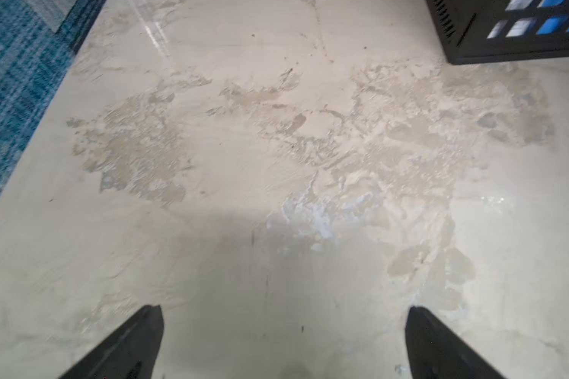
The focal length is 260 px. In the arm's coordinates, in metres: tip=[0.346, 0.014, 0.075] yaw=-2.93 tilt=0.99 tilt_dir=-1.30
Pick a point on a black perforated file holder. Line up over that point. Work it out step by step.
Black perforated file holder: at (526, 3)
Where the gripper would land: (295, 321)
Gap right in the picture ≈ 0.164 m
Gap up in the picture ≈ 0.177 m
Picture right, in the arm's axes = (cos(yaw), sin(yaw)) = (cos(-2.93), sin(-2.93)) = (-0.978, -0.210)
Picture up, in the arm's axes = (-sin(yaw), cos(yaw)) = (0.210, -0.978)
Move = gap right × picture right + gap up × picture up = 0.164 × (-0.978, -0.210) + 0.177 × (0.210, -0.978) = (-0.123, -0.208) m
Goal = tip + move = (0.346, 0.014) + (-0.123, -0.208) = (0.223, -0.194) m
Distance to move = √((-0.123)² + (-0.208)²) = 0.242 m
Lined up before moving (within 0.02 m)? 0.242 ≥ 0.02, so no
